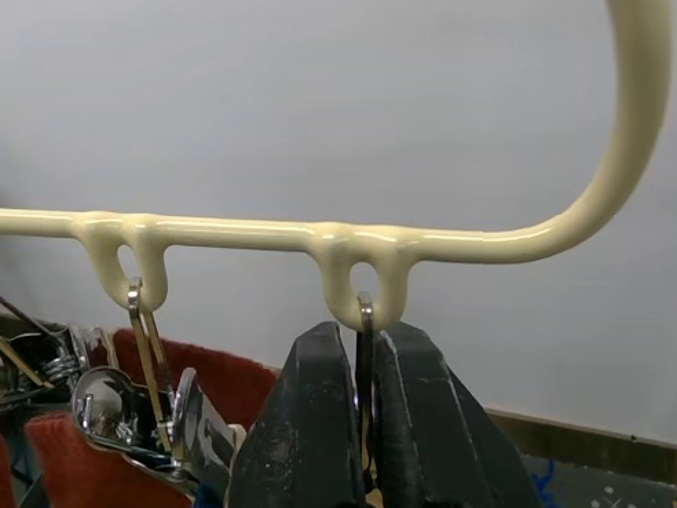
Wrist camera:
Estimate the depth separation of pixel (x=363, y=310) relative to pixel (x=513, y=456).
A. 1.5 cm
B. 2.8 cm

B.

Measure how far pixel (x=249, y=464) and pixel (x=467, y=242) are from each other.
A. 3.0 cm
B. 4.8 cm

B.

How far into the scene is pixel (x=249, y=464), counting from the camera?
A. 6.3 cm
B. 3.9 cm

A.

What's the camera depth reading for pixel (x=402, y=408)?
A. 7.1 cm
B. 15.3 cm
C. 10.4 cm
D. 4.9 cm

A.

Can you tell how far pixel (x=297, y=417) is from the camera?
A. 6.9 cm
B. 3.7 cm

A.

Tell me how far into the scene pixel (x=467, y=242) sits, measured from the camera.
A. 4.7 cm
B. 8.8 cm
C. 16.3 cm

B.

Where along the depth axis is pixel (x=291, y=386), counting from the camera?
A. 7.5 cm
B. 15.3 cm
C. 63.5 cm
D. 31.2 cm

A.

